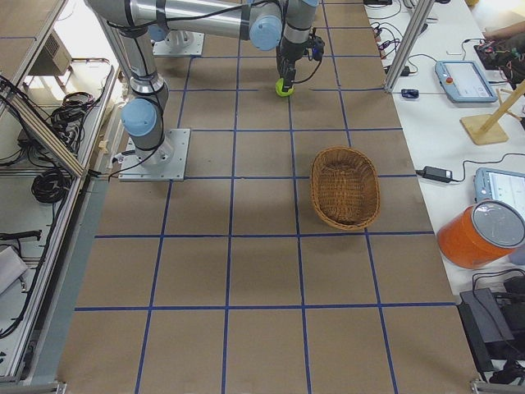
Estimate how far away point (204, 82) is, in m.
1.453
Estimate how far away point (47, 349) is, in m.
1.615
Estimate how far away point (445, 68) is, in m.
1.560
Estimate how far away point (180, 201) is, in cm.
113.6
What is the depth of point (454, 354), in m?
0.875
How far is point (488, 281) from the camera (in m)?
1.056
